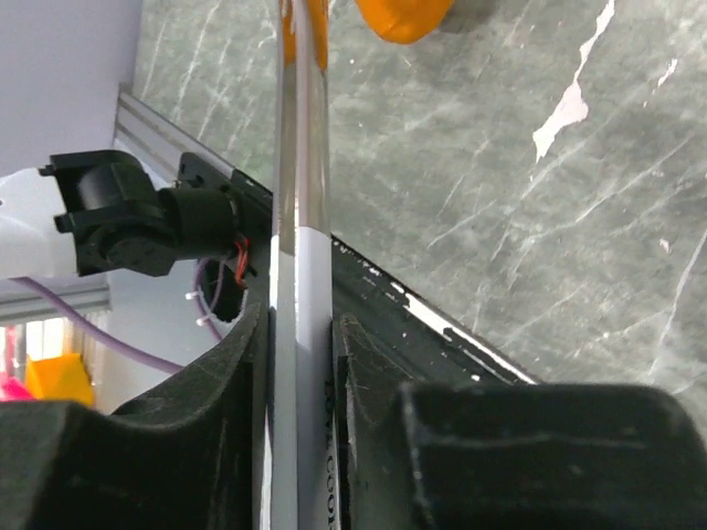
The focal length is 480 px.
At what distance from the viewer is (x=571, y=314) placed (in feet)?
0.811

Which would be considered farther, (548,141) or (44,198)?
(44,198)

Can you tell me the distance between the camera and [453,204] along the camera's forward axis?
11.28 inches

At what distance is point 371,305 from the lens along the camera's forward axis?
0.336m

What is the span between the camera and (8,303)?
0.591m

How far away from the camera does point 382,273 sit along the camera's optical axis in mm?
328

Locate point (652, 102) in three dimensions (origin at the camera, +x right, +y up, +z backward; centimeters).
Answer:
(13.0, 7.1, -21.5)

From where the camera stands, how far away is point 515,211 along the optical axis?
10.31 inches

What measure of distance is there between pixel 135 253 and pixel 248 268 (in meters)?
0.102

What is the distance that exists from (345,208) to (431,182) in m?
0.074

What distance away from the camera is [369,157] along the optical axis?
0.327 meters

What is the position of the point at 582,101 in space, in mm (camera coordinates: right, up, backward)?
(109, 79, -234)

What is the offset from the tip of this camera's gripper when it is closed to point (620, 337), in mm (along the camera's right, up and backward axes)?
(140, -16, -84)

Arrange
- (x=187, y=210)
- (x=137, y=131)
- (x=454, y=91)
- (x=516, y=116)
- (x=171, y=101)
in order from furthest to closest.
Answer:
(x=137, y=131), (x=171, y=101), (x=187, y=210), (x=454, y=91), (x=516, y=116)

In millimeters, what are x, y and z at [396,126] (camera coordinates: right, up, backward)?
(27, 89, -310)

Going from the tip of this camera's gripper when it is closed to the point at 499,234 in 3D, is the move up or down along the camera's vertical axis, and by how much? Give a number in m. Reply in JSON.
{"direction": "up", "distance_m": 0.035}

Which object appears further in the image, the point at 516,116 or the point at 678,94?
the point at 516,116

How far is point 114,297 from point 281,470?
2.154 ft

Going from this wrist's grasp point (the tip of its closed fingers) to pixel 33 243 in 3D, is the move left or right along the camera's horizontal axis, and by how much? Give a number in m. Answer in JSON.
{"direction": "left", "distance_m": 0.191}

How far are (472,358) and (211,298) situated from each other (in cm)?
28.2

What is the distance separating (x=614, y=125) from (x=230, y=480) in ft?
0.754

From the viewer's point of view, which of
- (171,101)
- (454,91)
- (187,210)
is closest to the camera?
(454,91)

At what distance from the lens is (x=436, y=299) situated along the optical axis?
0.986 ft

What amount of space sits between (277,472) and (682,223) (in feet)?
0.659

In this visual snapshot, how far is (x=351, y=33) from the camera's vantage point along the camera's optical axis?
327 mm

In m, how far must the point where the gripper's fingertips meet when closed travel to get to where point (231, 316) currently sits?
0.322
